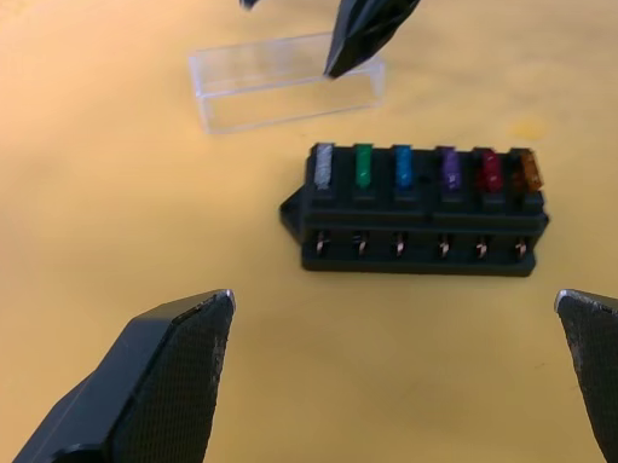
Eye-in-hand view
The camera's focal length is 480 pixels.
With 12 o'clock as straight ahead, which is closer to the direction of the blue-teal fuse for a viewer at the camera looking where it looks: 9 o'clock or 3 o'clock?

3 o'clock

Which way, right or left, should you tell someone standing in front of the camera and facing it to turn so the blue-teal fuse is straight ahead?

left

